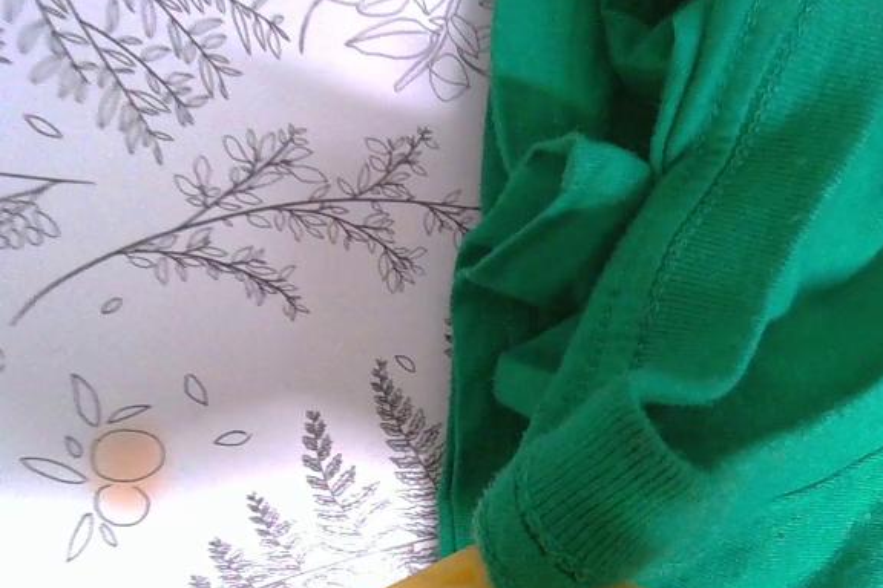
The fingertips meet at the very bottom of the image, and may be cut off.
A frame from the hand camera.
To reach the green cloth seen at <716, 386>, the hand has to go right.
